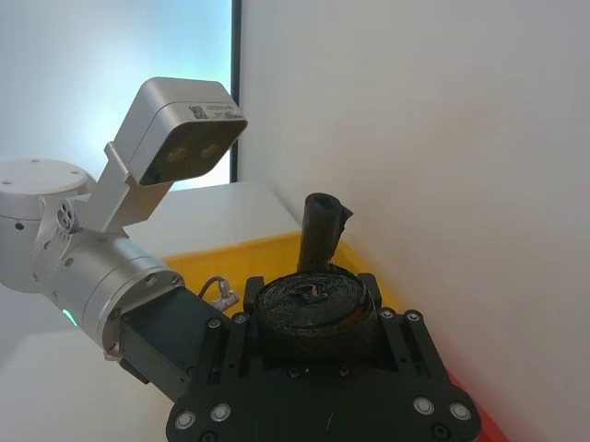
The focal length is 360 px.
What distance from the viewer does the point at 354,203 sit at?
0.505 m

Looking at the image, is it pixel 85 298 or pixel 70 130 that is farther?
pixel 70 130

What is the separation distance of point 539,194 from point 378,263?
0.740ft

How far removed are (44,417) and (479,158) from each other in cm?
46.8

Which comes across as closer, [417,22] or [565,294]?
[565,294]

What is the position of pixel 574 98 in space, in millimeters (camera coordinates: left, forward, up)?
(-194, 249, 85)

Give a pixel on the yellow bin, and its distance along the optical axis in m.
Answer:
(230, 259), 0.473 m

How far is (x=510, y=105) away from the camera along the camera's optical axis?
0.951 feet

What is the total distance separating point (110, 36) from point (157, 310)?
0.758 m

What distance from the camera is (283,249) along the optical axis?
0.493m

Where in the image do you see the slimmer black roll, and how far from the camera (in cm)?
(322, 229), 39.2 cm

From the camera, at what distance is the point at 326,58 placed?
510 millimetres

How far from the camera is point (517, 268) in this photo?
0.304 meters

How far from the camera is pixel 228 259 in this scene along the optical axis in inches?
18.56

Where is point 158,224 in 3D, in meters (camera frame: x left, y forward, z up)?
(0.232, 0.606, -0.006)

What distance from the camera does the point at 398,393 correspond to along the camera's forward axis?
10.6cm

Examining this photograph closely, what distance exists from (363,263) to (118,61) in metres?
0.678

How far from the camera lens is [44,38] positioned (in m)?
0.705

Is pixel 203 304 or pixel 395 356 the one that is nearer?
pixel 395 356
